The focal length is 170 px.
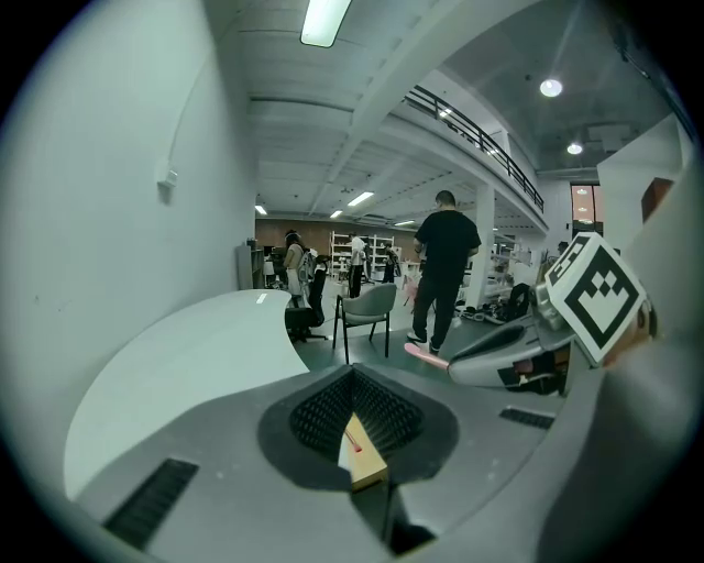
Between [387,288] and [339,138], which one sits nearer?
[387,288]

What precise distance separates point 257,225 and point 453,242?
519.1 centimetres

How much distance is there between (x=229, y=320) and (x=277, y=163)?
308.5 cm

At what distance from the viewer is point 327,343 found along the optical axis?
1.775 meters

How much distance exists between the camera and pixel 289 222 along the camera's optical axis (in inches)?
187.02

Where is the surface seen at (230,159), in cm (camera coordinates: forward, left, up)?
(99.1, 97.9, 101.3)

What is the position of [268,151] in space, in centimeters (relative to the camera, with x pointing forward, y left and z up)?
(203.0, 126.9, 207.1)

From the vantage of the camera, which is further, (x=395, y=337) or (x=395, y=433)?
(x=395, y=337)

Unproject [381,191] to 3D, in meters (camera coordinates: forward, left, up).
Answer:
(3.996, -0.808, 2.410)

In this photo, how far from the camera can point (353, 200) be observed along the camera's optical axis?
3.827 meters

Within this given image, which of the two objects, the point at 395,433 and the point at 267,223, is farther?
the point at 267,223

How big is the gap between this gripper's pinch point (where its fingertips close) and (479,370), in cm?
11.1

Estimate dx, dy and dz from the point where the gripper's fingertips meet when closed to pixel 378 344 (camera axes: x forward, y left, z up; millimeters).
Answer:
(1690, -315, -641)

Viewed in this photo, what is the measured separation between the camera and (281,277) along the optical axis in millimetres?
3708

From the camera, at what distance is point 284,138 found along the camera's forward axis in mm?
1776

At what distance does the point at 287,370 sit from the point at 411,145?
2466mm

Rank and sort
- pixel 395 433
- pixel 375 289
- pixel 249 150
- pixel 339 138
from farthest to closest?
pixel 339 138 → pixel 249 150 → pixel 375 289 → pixel 395 433

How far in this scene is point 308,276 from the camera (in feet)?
7.539

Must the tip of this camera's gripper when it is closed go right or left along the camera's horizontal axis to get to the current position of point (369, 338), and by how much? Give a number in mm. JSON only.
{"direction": "right", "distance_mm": 211}

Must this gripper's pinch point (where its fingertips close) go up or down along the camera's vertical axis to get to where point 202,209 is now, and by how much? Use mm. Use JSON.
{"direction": "up", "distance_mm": 498}

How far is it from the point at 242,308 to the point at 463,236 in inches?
70.30

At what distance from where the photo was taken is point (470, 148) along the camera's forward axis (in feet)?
5.768

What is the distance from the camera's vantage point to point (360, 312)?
50.49 inches

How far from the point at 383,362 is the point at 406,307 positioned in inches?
91.21

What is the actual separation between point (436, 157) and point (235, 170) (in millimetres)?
2420

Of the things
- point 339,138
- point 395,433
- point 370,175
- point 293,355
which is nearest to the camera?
point 395,433

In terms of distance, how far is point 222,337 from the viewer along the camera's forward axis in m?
0.430
